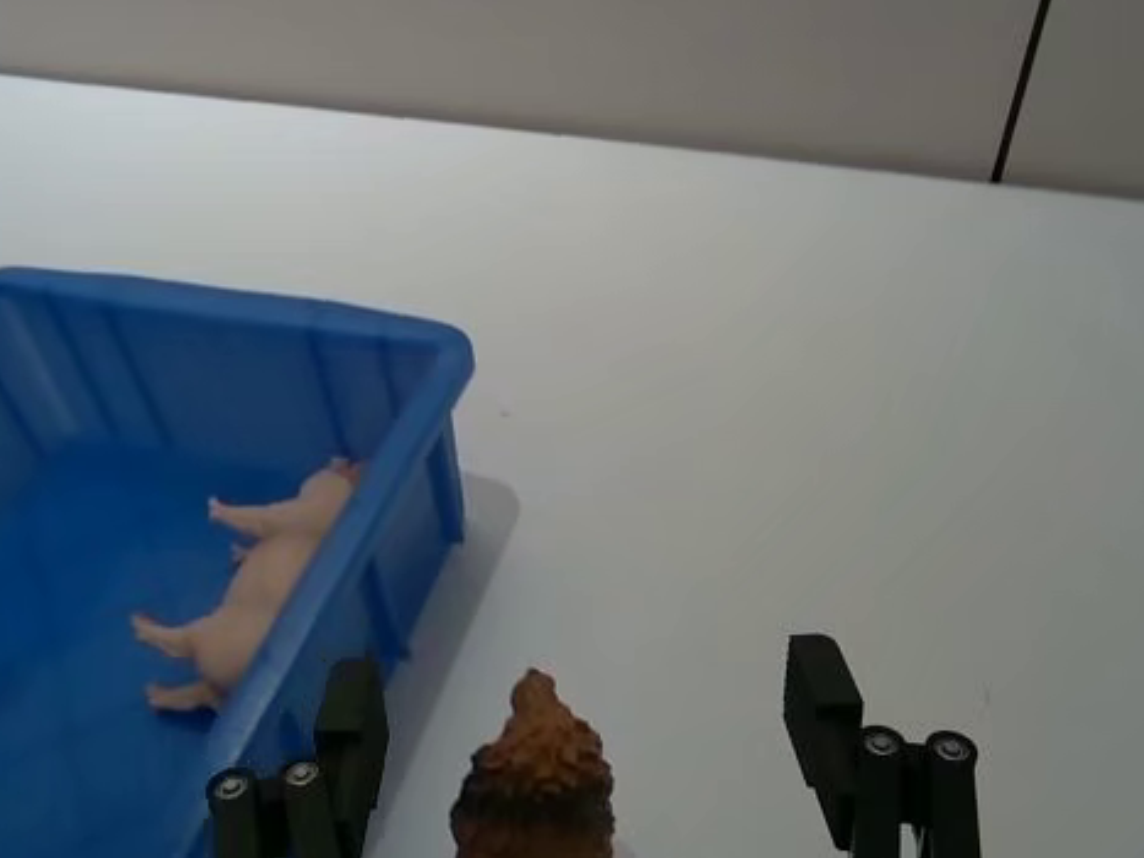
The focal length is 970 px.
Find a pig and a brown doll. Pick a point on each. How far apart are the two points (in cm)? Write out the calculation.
Pig: at (268, 572), depth ≈ 27.6 cm
Brown doll: at (530, 795), depth ≈ 18.5 cm
Offset in the image plane ≈ 8.3 cm
Depth offset = 27.6 - 18.5 = 9.1 cm
Distance = √(offset in the image plane² + depth offset²) = √(8.3² + 9.1²) = 12.3 cm
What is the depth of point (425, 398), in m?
0.264
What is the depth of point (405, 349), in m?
0.287
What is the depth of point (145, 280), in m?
0.313
